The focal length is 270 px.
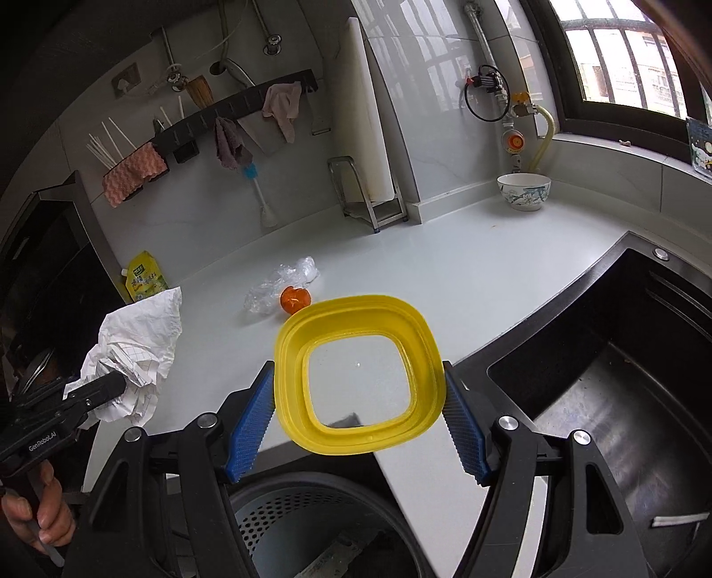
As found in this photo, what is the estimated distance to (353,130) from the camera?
0.457m

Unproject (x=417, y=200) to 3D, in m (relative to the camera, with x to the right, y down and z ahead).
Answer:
(0.122, -0.210, 0.520)

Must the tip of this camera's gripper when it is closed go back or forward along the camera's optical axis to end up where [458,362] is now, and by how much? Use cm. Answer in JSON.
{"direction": "forward", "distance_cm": 11.0}

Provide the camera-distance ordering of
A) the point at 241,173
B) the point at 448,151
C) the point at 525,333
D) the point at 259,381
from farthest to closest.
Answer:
the point at 241,173, the point at 448,151, the point at 525,333, the point at 259,381

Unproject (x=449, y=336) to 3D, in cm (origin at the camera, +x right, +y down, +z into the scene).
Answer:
(9.4, 3.3, 27.0)

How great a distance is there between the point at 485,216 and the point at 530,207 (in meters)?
0.098

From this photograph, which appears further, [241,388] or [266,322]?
[266,322]

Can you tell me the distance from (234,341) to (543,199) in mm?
602

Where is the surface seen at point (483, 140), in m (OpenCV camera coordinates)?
(0.285, -0.372, 0.493)

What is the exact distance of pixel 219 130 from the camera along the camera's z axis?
47.0 centimetres

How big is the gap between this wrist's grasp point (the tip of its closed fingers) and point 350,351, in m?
0.169

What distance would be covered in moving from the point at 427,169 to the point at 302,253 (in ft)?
1.061

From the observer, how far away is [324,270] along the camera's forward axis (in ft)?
1.585

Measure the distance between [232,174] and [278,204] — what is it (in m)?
0.151

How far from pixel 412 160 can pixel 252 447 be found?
1.742ft

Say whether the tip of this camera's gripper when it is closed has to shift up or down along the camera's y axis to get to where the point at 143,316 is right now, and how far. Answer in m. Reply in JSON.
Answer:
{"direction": "up", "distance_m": 0.026}

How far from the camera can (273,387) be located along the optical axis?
110mm

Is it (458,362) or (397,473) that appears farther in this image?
(458,362)

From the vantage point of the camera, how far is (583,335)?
0.934ft

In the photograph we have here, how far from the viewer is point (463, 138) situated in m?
0.480

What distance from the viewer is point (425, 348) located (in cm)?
11.9

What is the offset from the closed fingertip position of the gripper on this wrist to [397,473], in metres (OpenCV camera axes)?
(0.028, 0.088, 0.044)

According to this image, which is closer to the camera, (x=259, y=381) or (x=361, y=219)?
(x=259, y=381)

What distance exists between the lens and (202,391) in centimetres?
31.1

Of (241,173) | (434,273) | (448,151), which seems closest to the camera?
(434,273)

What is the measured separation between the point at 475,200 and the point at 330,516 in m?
0.662

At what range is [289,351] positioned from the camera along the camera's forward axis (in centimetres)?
12.6
